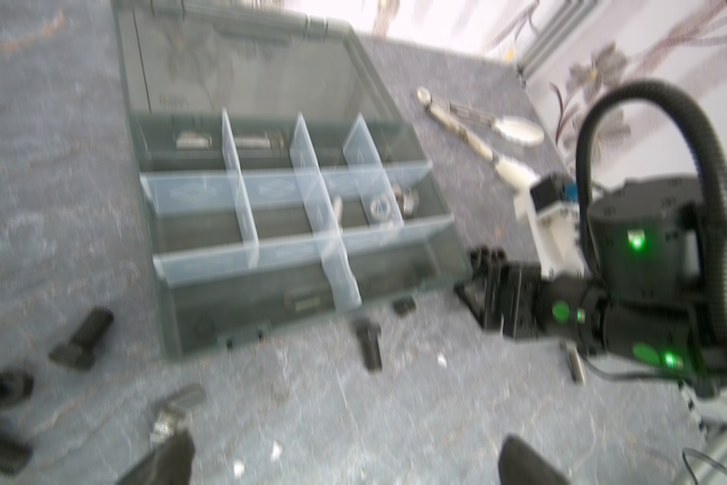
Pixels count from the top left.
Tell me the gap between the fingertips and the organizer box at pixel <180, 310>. About 8.4 inches
